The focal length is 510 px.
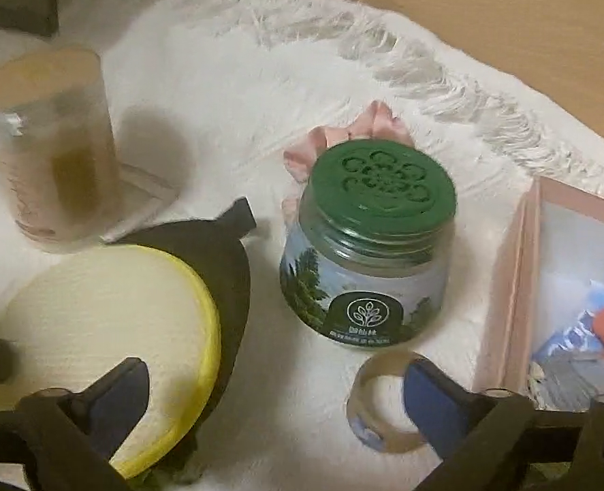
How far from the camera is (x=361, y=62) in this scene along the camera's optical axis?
30.5 cm

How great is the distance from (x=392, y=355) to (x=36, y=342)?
158 millimetres

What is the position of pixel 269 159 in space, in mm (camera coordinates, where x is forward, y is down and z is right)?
(318, -55, -20)

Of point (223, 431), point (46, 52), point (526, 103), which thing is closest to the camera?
point (223, 431)

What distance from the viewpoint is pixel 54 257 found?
275 millimetres

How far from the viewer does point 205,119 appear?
32.7cm

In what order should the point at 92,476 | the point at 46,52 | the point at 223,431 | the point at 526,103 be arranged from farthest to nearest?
the point at 526,103, the point at 46,52, the point at 223,431, the point at 92,476

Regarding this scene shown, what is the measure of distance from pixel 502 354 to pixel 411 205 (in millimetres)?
74

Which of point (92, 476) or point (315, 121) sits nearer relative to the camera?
point (92, 476)

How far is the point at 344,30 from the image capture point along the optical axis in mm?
303

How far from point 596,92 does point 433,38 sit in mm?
118

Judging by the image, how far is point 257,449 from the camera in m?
0.211

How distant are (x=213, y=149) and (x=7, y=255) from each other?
5.89 inches

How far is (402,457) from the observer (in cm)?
21.2

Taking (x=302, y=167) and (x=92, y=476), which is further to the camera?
(x=302, y=167)

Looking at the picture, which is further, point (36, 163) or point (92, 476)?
point (36, 163)

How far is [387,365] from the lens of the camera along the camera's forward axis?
22.8cm

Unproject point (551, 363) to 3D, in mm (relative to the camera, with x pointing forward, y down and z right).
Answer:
(221, 57, 123)

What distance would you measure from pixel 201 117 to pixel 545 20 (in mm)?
240

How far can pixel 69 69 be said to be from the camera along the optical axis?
23.5 centimetres

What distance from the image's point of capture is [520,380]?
0.168 m

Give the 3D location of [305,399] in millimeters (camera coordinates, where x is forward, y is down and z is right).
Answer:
(230, 72, 2)

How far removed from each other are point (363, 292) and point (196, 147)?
0.169 m
